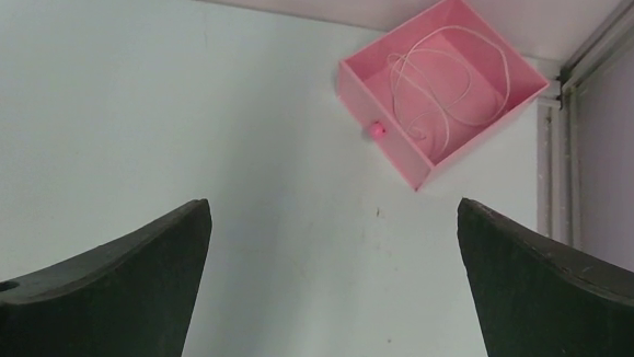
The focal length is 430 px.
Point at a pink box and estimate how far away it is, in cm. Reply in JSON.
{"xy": [441, 81], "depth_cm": 52.0}
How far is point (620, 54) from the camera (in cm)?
48.5
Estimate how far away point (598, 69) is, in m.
0.524
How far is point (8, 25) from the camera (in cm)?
54.0
